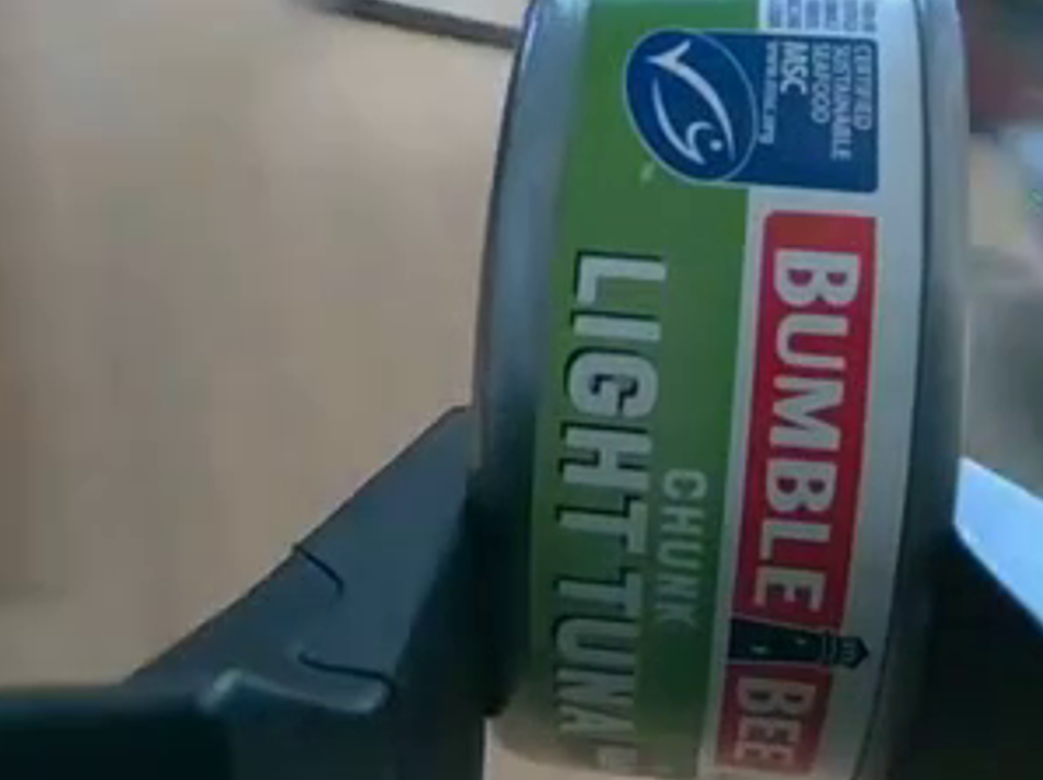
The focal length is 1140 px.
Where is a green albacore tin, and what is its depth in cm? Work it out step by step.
Pixel: (715, 383)
Opposite edges: (477, 353), (960, 370)
Span in the image = sqrt((960 - 477)^2 + (370 - 353)^2) = 483 px
Actual span: about 3.3 cm
Distance from the camera = focal length * actual span / span in the image = 1140 * 3.3 / 483 = 7.8 cm
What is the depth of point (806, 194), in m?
0.078
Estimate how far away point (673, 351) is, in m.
0.077
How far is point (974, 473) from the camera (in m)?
0.090
